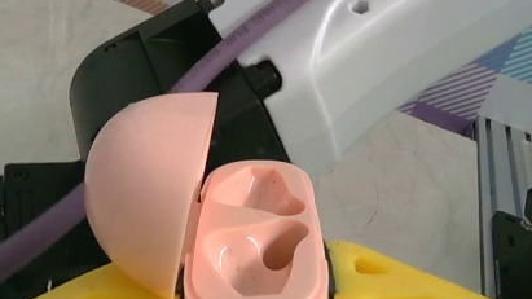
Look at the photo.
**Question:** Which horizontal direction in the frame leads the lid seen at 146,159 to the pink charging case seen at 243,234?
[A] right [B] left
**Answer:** [A] right

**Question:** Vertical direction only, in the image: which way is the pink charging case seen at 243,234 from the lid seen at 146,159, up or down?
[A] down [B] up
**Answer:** [A] down

